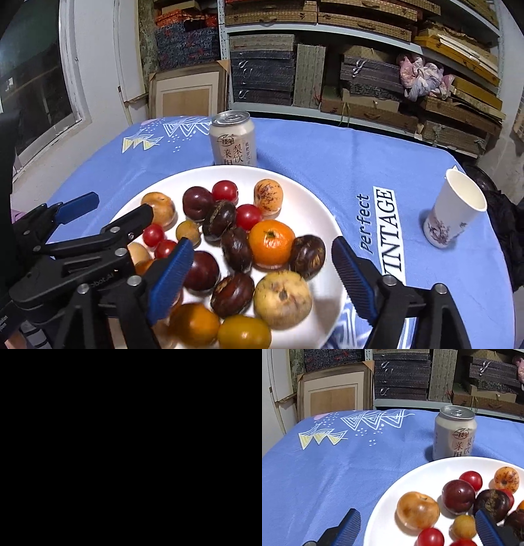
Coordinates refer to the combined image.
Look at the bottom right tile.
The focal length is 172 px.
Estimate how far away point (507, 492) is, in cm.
19.1
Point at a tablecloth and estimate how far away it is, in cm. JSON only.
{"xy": [308, 477], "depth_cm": 24.3}
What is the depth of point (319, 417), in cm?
41.5
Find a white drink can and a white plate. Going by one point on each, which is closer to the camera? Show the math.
White drink can: at (453, 433), depth ≈ 23.2 cm
White plate: at (386, 506), depth ≈ 17.6 cm
Comparison: 17.6 < 23.2
Answer: white plate
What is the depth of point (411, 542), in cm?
16.7
